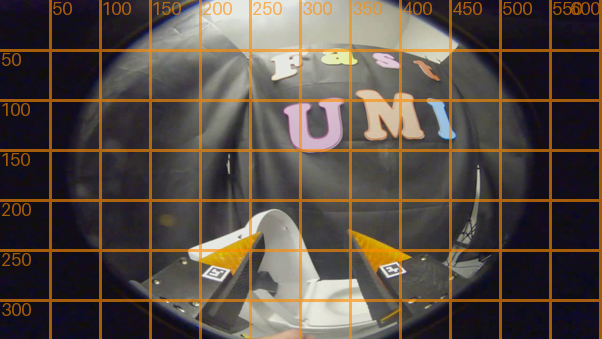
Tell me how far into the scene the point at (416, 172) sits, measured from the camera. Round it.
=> That's 63 centimeters.
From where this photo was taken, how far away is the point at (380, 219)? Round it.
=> It's 66 centimeters away.
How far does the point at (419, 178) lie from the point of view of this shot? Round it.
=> Its depth is about 62 centimeters.
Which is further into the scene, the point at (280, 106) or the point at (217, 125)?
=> I'd go with the point at (280, 106).
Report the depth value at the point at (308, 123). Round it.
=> Maybe 75 centimeters.
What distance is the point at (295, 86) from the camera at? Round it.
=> Estimated at 78 centimeters.
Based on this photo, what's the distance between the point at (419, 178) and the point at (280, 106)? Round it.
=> I get 87 centimeters.
